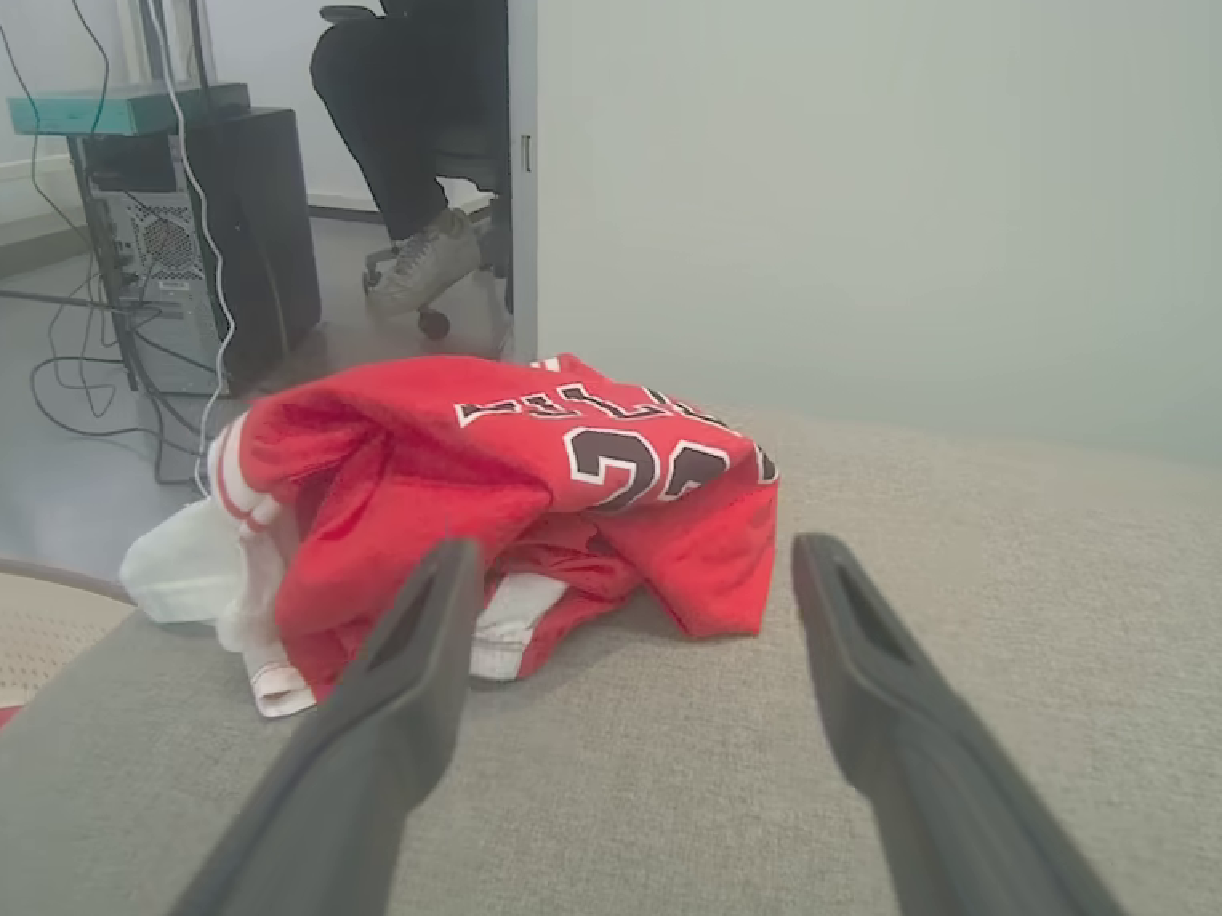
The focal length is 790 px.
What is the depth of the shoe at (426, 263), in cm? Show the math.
Real size ≈ 30.1 cm
Edges: (368, 306), (473, 229)
Size in the image = √((473 − 368)² + (306 − 229)²) = 130 px
Depth = focal length × real size ÷ size in the image = 790 × 30.1 ÷ 130 = 182.9 cm
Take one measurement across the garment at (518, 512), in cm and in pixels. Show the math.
Real size ≈ 20.7 cm
Edges: (240, 540), (775, 487)
Size in the image = √((775 − 240)² + (540 − 487)²) = 538 px
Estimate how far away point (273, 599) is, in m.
0.28
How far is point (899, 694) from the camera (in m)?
0.08
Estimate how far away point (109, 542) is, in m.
1.10
